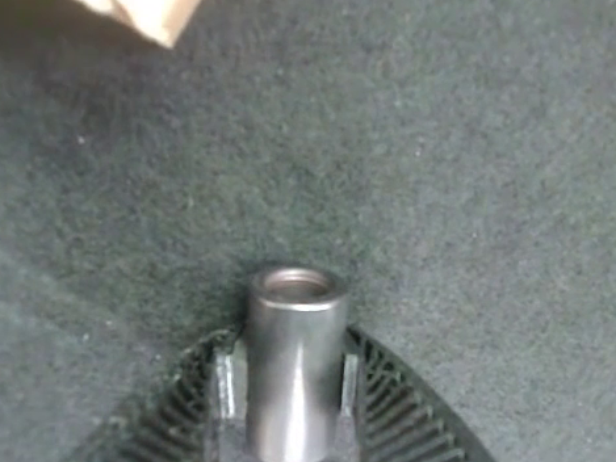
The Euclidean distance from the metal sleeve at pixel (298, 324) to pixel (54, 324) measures 0.053 m.
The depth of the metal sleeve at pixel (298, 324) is 0.107 m.
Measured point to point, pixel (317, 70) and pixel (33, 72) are 0.054 m apart.
